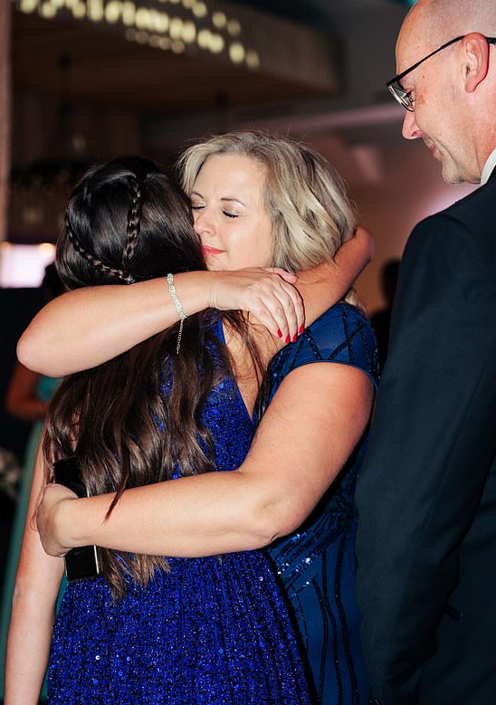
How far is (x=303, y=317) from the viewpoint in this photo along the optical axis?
60.3 inches

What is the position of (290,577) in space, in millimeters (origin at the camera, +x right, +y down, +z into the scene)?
(72, 386, 1598)

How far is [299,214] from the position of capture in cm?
171

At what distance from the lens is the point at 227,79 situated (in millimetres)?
9861

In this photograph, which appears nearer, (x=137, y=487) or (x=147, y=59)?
(x=137, y=487)

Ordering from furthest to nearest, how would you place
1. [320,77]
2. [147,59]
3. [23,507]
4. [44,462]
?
[320,77] > [147,59] > [23,507] > [44,462]

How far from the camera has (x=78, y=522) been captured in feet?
4.66

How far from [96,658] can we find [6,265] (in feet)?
32.7

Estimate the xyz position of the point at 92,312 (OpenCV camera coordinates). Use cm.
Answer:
(-25, -7, 153)

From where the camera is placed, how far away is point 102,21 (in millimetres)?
7784

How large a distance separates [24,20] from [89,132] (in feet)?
11.2

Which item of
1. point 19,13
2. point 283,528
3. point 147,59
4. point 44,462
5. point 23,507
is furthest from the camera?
point 147,59

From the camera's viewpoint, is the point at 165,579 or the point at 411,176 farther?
the point at 411,176

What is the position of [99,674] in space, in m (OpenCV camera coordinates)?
(-0.23, 0.50, 1.44)

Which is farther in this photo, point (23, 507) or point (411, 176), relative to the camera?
point (411, 176)

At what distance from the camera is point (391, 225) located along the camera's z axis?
1231 cm

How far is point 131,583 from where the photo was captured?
1.47 meters

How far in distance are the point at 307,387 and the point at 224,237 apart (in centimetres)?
42

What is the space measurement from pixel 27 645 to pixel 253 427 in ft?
1.84

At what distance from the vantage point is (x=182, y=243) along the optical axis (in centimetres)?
163

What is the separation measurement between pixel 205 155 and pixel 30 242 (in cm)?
933

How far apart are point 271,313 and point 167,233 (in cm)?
26

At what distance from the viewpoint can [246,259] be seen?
172 centimetres
